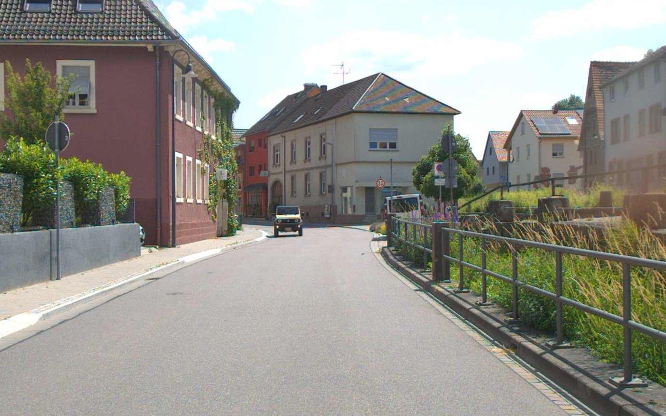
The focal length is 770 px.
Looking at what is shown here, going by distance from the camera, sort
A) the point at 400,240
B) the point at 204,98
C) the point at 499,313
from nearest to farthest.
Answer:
the point at 499,313 < the point at 400,240 < the point at 204,98

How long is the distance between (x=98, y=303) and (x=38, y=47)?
18481 millimetres

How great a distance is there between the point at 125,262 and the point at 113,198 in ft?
5.80

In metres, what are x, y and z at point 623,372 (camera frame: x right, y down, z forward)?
(2.51, 1.36, 6.74)

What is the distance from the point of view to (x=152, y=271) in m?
18.1

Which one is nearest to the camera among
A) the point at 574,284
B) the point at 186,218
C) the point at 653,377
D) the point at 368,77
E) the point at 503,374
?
the point at 653,377

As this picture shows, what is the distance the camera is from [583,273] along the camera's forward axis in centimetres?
894

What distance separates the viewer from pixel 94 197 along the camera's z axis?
61.4ft

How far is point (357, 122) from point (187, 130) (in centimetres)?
3188

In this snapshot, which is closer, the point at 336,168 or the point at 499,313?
the point at 499,313

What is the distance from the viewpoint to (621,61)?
65165mm

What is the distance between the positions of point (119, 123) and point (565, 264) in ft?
74.0

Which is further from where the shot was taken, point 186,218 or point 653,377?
point 186,218

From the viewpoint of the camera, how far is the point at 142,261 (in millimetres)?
20914

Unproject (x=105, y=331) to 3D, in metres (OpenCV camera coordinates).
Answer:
(-2.76, 1.43, 9.33)

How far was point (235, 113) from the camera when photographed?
144 feet

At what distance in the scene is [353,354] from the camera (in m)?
8.06

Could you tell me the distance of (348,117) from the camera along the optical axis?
63648 millimetres

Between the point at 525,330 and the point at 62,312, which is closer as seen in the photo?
the point at 525,330

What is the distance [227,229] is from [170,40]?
54.0 feet

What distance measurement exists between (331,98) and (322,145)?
6729 millimetres

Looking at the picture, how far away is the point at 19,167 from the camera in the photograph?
1431cm

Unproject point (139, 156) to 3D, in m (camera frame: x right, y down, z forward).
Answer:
(-7.22, -1.83, 28.63)
